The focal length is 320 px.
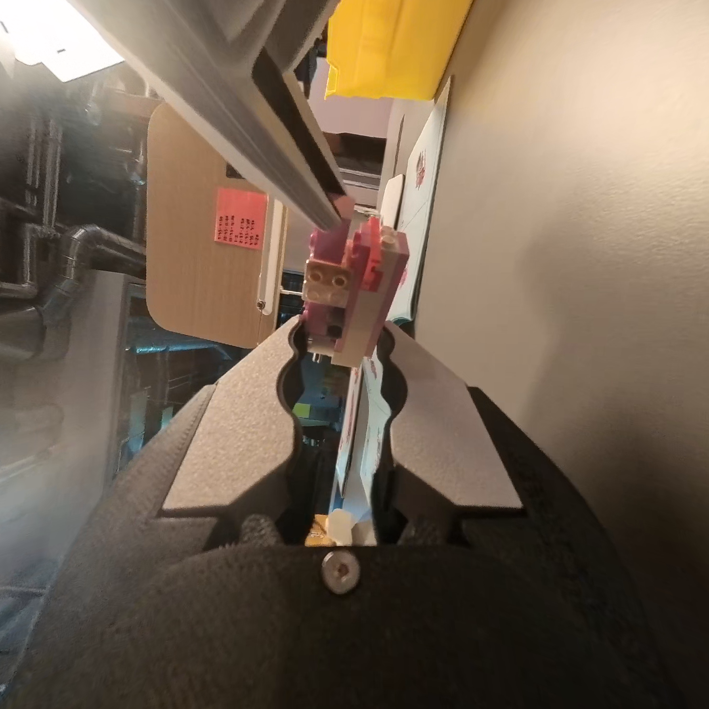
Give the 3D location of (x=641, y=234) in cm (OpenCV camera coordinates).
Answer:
(7.2, -3.0, 8.3)

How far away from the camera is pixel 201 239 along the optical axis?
0.486 m

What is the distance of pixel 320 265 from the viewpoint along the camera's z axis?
10.3 centimetres

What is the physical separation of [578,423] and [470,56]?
263 mm

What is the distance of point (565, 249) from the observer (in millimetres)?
108

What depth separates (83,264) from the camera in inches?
95.58

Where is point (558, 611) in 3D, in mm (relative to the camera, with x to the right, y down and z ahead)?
(29, 37, 47)

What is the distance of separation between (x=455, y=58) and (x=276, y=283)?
32.2 centimetres

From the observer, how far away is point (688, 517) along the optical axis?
65 mm

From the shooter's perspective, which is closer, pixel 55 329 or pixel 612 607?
pixel 612 607

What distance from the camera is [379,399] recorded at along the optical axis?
1.025 feet

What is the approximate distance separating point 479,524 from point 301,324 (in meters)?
0.089

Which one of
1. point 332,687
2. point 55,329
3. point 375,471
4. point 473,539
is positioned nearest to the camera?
point 332,687

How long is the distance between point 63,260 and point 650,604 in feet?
10.905

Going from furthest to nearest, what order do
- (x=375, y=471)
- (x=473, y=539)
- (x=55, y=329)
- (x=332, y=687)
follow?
(x=55, y=329) > (x=375, y=471) > (x=473, y=539) > (x=332, y=687)

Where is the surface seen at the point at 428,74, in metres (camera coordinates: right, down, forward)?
(0.063, -0.245, 0.281)

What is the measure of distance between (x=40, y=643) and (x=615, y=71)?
0.603 ft

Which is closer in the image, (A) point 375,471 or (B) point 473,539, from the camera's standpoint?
(B) point 473,539

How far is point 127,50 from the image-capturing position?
55 mm

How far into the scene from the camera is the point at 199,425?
0.261 ft

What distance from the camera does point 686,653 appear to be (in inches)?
2.44

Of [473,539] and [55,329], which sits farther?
[55,329]

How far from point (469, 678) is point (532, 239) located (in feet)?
0.433
